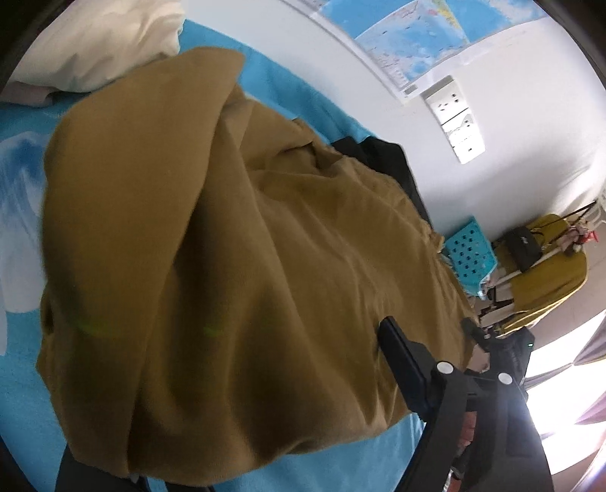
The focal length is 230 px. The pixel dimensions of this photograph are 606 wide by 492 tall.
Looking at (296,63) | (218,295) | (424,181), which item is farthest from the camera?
(424,181)

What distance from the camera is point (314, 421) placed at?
71 millimetres

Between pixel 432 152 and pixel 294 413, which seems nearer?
pixel 294 413

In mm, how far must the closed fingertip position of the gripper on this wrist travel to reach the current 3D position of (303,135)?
137

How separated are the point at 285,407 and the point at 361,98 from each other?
0.429 m

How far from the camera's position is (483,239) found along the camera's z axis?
677 mm

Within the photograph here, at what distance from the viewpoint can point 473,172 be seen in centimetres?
50.5

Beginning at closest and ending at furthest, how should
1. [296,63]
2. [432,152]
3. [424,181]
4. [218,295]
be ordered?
1. [218,295]
2. [296,63]
3. [432,152]
4. [424,181]

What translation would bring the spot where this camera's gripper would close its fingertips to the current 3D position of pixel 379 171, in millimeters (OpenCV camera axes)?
(115, -164, 188)

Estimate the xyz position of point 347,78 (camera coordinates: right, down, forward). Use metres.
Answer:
(0.073, -0.288, 0.288)

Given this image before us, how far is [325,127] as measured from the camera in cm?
33.6

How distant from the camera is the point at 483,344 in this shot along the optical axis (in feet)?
0.695

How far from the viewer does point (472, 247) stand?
28.21 inches

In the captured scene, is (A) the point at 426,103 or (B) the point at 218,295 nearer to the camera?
(B) the point at 218,295

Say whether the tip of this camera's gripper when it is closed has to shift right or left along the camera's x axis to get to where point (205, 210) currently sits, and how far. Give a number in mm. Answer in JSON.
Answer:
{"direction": "left", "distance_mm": 32}

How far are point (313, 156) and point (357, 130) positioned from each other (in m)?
0.260

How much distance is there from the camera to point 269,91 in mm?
264

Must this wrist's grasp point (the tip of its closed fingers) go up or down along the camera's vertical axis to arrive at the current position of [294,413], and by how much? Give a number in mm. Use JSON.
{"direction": "down", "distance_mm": 21}

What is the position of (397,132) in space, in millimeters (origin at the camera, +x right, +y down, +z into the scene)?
(194, -256, 396)

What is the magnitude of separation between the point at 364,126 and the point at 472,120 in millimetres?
266

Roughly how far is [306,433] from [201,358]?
47 mm

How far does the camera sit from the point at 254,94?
0.817ft

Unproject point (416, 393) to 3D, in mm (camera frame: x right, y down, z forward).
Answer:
(49, 58, 79)

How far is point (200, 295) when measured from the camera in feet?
0.221

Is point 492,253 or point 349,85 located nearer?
point 349,85

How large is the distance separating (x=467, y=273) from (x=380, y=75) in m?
0.754

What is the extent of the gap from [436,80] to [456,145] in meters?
0.200
